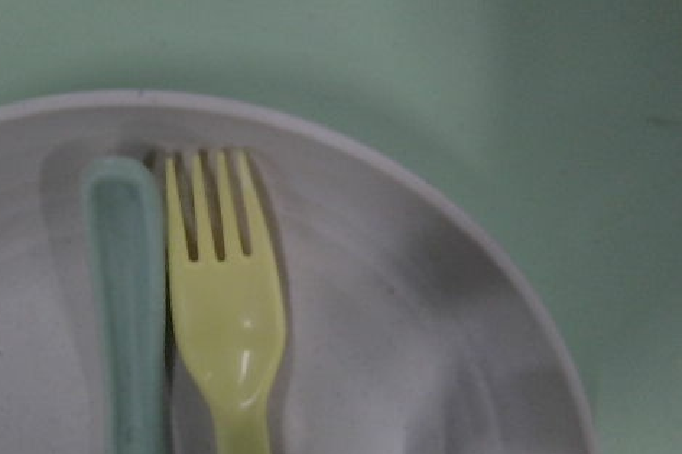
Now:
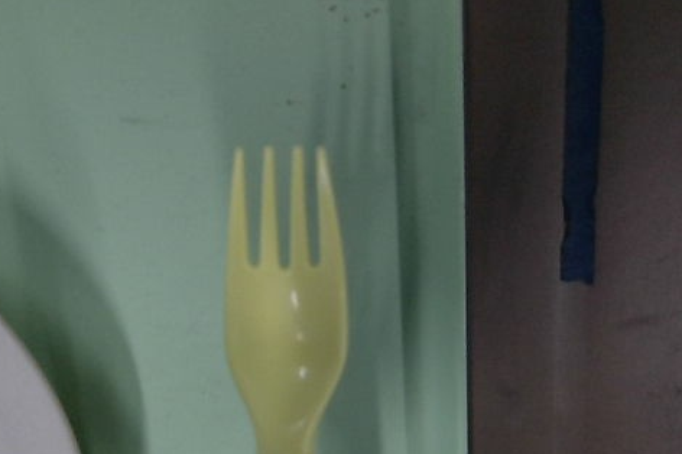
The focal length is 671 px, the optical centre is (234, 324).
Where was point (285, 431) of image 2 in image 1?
moved
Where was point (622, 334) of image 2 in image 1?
out of view
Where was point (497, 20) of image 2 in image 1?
out of view
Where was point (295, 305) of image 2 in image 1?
moved
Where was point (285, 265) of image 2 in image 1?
moved
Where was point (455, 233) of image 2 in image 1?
out of view
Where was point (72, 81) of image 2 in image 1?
[605, 72]
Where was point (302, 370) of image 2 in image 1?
moved
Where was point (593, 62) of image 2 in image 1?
out of view
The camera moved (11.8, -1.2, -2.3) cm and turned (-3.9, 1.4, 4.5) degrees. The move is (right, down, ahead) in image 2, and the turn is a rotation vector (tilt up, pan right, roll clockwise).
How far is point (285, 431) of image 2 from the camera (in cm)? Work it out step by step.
In image 1: it moved, so can't triangulate
Depth ≈ 15.0 cm
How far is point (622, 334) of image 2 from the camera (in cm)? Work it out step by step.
In image 1: out of view, so can't triangulate
Depth ≈ 20.3 cm
